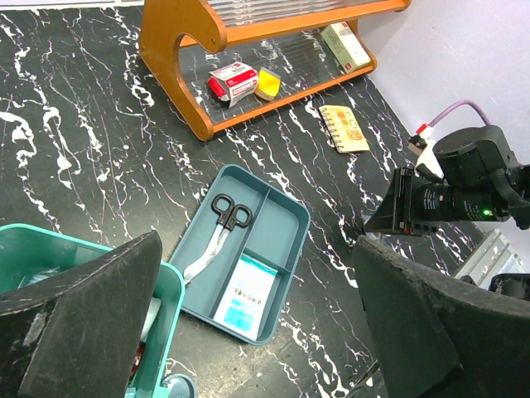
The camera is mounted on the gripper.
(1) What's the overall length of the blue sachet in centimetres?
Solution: Looks like 9.7 cm.
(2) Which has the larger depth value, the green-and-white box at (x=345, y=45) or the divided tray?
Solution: It would be the green-and-white box.
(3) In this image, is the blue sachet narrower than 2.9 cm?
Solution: no
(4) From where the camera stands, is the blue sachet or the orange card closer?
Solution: It looks like the blue sachet is nearer.
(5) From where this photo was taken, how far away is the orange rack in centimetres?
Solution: About 43.5 cm.
